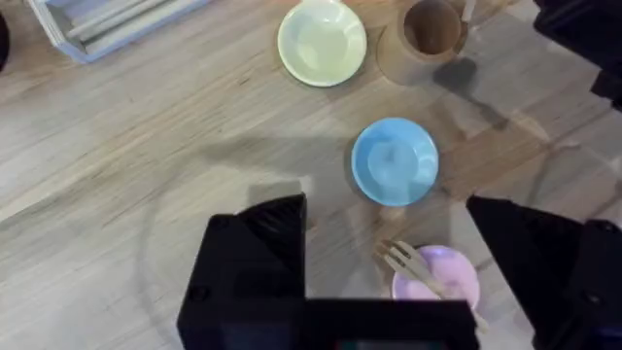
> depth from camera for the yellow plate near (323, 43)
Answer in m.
0.327
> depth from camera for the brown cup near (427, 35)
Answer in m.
0.302
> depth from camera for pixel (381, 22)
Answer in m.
0.335
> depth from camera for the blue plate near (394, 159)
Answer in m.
0.326
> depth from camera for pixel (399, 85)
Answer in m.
0.333
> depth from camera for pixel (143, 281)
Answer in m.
0.315
